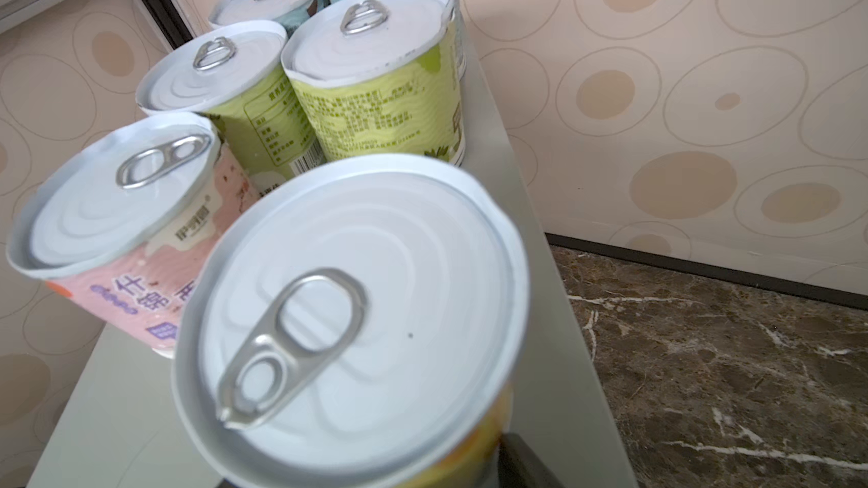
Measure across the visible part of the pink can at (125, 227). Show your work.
Physical size ≈ 7.6 cm
Edges: (81, 306), (192, 113)
Size in the image = √((192 − 81)² + (306 − 113)²) = 223 px
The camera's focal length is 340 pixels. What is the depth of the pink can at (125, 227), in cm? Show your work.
Distance = focal length × physical size / size in the image = 340 × 7.6 / 223 = 11.6 cm
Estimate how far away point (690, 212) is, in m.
0.458
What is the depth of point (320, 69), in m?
0.138
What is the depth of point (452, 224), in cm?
7.3
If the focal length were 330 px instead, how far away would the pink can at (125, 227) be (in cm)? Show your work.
Distance = focal length × physical size / size in the image = 330 × 7.6 / 223 = 11.2 cm
